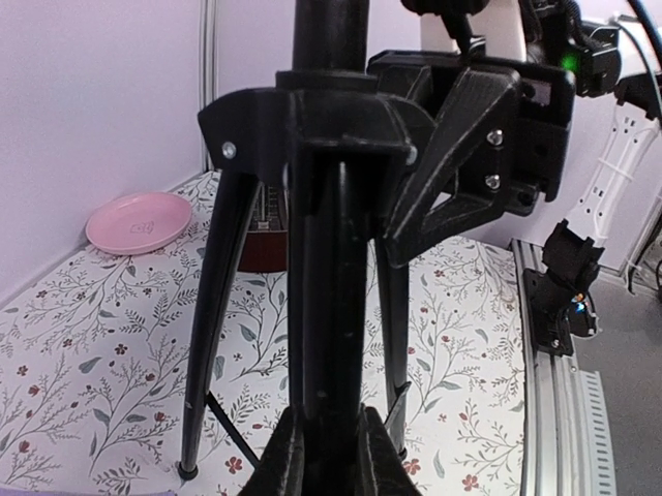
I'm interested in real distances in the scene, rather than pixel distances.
How far is the spot at pixel (581,106) away from the spot at pixel (271,415)?
Answer: 71.3 cm
How far away from the viewer does the spot at pixel (243,380) sit?
Answer: 35.9 cm
Relative to the spot at pixel (332,402), how far back does the spot at pixel (83,444) sit?
Answer: 18.5 cm
What distance is the spot at pixel (271,415) from the camera at?
Answer: 32.7 cm
Need depth of the spot at pixel (620,377) from the camera.
Answer: 37.2 cm
Which is farther from the spot the photo was taken from, the spot at pixel (530,461) or the spot at pixel (581,106)?
Answer: The spot at pixel (581,106)
How much distance lies between the spot at pixel (83,444) and the spot at pixel (243,380), point to point?
Answer: 19.2 cm
